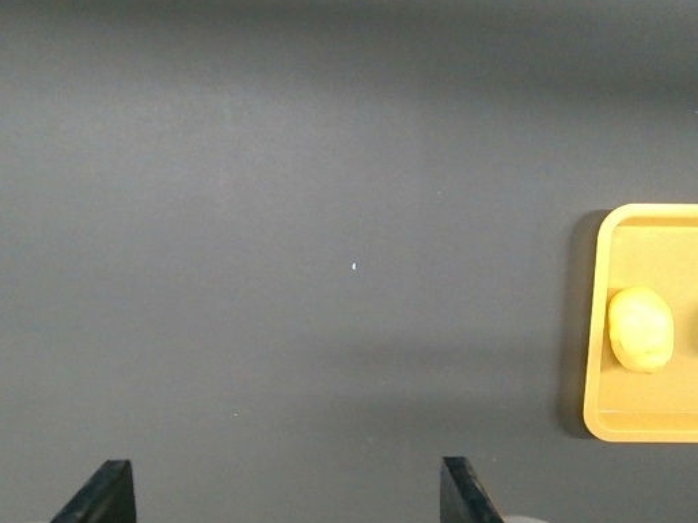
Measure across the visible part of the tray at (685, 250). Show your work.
Actual span ≈ 26.3 cm
Edges: (668, 205), (668, 440)
Span in pixels = 440 − 205 = 235 px
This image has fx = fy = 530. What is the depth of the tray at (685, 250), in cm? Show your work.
Depth = focal length × actual span / span in pixels = 530 × 26.3 / 235 = 59.3 cm
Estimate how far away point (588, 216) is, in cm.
57.8
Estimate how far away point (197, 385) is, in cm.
60.9
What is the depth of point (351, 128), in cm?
56.6
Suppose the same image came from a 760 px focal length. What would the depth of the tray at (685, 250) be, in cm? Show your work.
Depth = focal length × actual span / span in pixels = 760 × 26.3 / 235 = 85.1 cm
